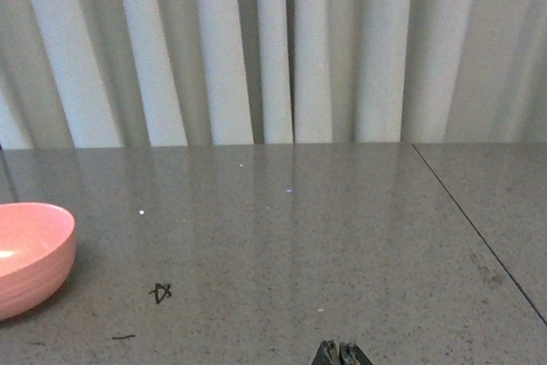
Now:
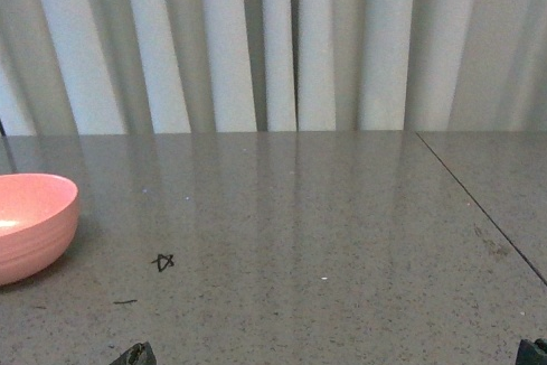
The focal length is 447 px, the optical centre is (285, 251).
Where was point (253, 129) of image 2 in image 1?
[249, 141]
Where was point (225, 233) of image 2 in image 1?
[222, 260]
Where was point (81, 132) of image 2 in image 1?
[76, 145]
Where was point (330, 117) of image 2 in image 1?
[327, 127]
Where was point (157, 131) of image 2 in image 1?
[153, 144]
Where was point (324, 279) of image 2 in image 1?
[321, 311]
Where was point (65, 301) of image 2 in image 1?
[64, 337]
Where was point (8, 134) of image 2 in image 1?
[4, 148]
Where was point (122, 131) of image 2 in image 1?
[118, 144]
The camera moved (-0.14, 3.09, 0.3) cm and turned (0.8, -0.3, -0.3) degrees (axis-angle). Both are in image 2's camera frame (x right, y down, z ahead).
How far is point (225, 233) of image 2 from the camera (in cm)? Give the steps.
In image 1: (222, 260)
Lens distortion: small
Without the rotation = (222, 260) rotated by (-0.8, 0.3, 0.3) degrees = (224, 266)
Disparity in y = 266 - 233 = 33 px
Pixels from centre = 266 - 251 = 15 px
Depth = (focal length · move down - pixels from centre · move ahead) / disparity = (447 · 3.09 - 15 · 0.3) / 33 = (1381.23 - 4.5) / 33 = 1376.73 / 33 = 41.7 cm
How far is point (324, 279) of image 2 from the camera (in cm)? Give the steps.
In image 1: (321, 311)
Lens distortion: small
Without the rotation = (321, 311) rotated by (-0.8, 0.3, 0.3) degrees = (323, 318)
Disparity in y = 318 - 279 = 39 px
Pixels from centre = 318 - 251 = 67 px
Depth = (focal length · move down - pixels from centre · move ahead) / disparity = (447 · 3.09 - 67 · 0.3) / 39 = (1381.23 - 20.1) / 39 = 1361.13 / 39 = 34.9 cm
